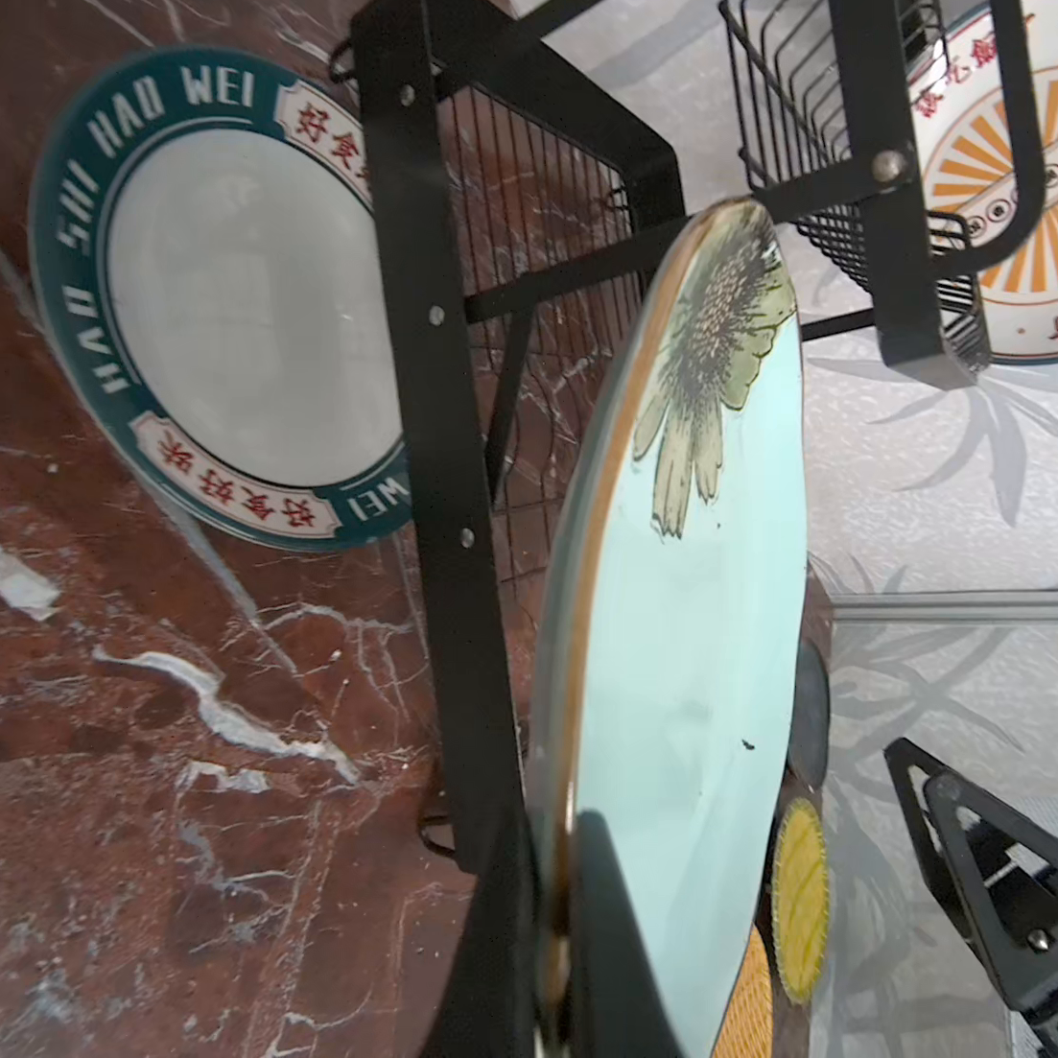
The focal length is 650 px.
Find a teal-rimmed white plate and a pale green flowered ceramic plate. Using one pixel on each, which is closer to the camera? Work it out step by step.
Teal-rimmed white plate: at (204, 264), depth ~ 26.5 cm
Pale green flowered ceramic plate: at (671, 620), depth ~ 15.3 cm
Depths: 15.3 < 26.5
Closer to the camera: pale green flowered ceramic plate
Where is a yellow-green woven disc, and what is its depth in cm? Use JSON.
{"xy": [799, 868], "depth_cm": 72.3}
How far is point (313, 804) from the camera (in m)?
0.28
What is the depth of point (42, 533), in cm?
21.8
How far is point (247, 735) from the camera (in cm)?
26.5
